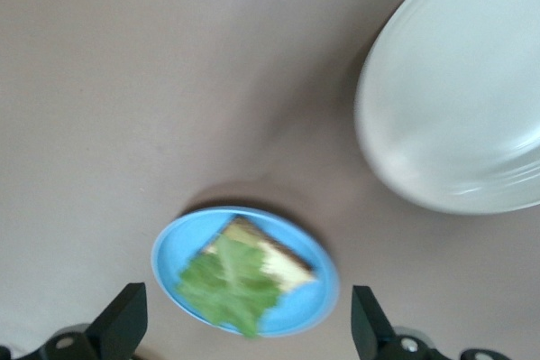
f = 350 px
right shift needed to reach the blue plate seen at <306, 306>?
Yep.
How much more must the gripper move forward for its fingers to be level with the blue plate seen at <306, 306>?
22.6 cm forward.
